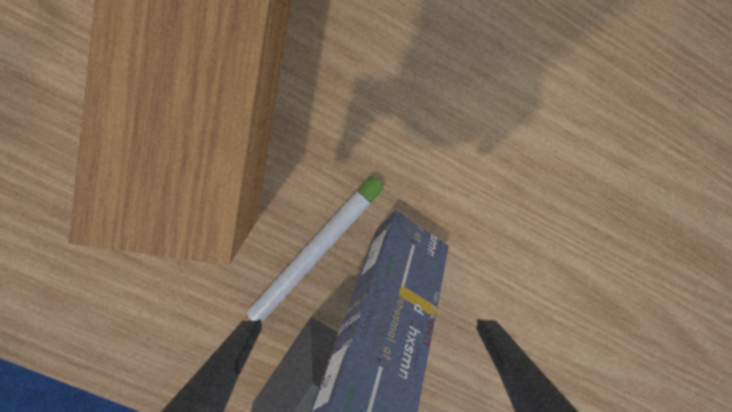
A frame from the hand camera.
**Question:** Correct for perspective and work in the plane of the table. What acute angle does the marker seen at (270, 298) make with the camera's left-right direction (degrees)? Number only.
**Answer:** 47

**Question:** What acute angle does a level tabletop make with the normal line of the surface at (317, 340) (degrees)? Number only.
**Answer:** 0

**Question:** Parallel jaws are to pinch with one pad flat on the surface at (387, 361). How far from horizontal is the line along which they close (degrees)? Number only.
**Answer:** 40

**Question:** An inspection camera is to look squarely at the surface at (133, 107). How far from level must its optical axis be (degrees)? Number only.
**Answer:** 90

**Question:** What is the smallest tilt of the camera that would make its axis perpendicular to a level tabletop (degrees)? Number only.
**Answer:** 11

